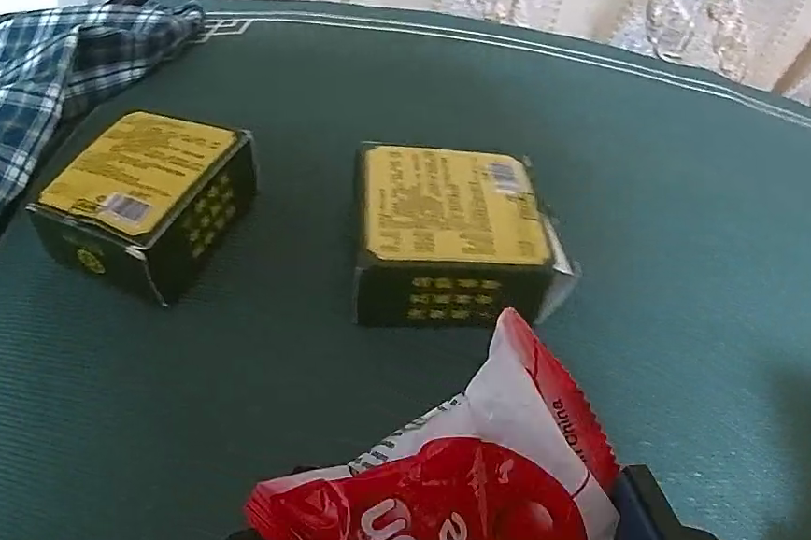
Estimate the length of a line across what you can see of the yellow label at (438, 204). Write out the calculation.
Physical size ≈ 6.0 cm
Edges: (367, 202), (537, 208)
Size in pixels = √((537 − 367)² + (208 − 202)²) = 170 px
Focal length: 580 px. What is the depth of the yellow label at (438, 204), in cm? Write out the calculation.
Distance from the camera = focal length × physical size / size in pixels = 580 × 6.0 / 170 = 20.5 cm
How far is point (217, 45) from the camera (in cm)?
32.2
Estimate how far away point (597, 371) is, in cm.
20.6
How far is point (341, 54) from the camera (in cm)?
33.3
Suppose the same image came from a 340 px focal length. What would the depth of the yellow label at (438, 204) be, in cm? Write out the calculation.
Distance from the camera = focal length × physical size / size in pixels = 340 × 6.0 / 170 = 12.0 cm
